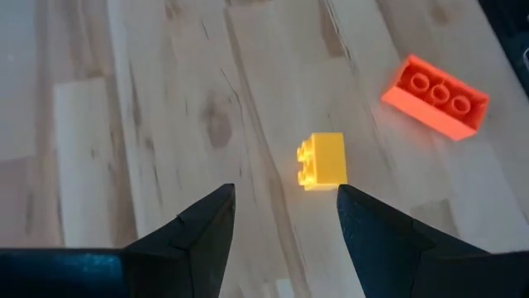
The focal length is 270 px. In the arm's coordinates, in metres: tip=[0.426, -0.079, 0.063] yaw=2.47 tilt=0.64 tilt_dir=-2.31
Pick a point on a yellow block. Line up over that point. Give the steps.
Yellow block: at (322, 175)
Going straight down, the gripper lands at: (276, 211)
Error right in the picture ≈ 0.025 m
Error up in the picture ≈ 0.019 m
Picture right, in the arm's axes = (cos(yaw), sin(yaw)) = (cos(2.47), sin(2.47)) = (-0.783, 0.622)
Picture up, in the arm's axes = (-sin(yaw), cos(yaw)) = (-0.622, -0.783)
Move = error right × picture right + error up × picture up = 0.025 × (-0.783, 0.622) + 0.019 × (-0.622, -0.783) = (-0.031, 0.001) m
New position = tip + move = (0.426, -0.079) + (-0.031, 0.001) = (0.395, -0.078) m
Distance to move = √((-0.031)² + 0.001²) = 0.031 m
Lined up already (within 0.02 m)? 0.031 ≥ 0.02, so no
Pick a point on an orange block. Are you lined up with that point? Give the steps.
Orange block: at (426, 93)
Going straight down, the gripper lands at: (276, 211)
Error right in the picture ≈ 0.107 m
Error up in the picture ≈ 0.080 m
Picture right, in the arm's axes = (cos(yaw), sin(yaw)) = (cos(2.47), sin(2.47)) = (-0.783, 0.622)
Picture up, in the arm's axes = (-sin(yaw), cos(yaw)) = (-0.622, -0.783)
Move = error right × picture right + error up × picture up = 0.107 × (-0.783, 0.622) + 0.080 × (-0.622, -0.783) = (-0.134, 0.004) m
New position = tip + move = (0.426, -0.079) + (-0.134, 0.004) = (0.292, -0.075) m
Distance to move = √((-0.134)² + 0.004²) = 0.134 m
Lined up (within 0.02 m)? 0.134 ≥ 0.02, so no
